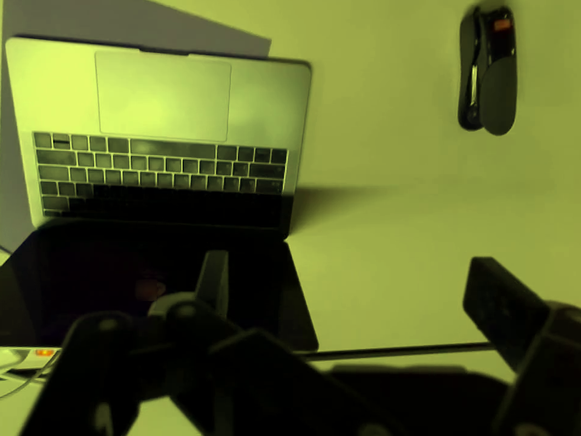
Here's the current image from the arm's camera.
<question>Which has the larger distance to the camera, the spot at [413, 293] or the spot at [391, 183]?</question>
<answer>spot at [413, 293]</answer>
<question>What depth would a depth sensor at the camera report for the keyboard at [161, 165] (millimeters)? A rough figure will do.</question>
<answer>494</answer>
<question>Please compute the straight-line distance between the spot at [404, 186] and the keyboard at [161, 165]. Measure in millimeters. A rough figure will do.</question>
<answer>295</answer>
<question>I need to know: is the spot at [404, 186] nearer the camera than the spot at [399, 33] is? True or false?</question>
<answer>false</answer>
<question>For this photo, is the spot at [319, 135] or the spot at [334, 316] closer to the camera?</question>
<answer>spot at [319, 135]</answer>
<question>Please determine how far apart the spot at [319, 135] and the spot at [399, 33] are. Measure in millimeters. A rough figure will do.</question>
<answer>133</answer>
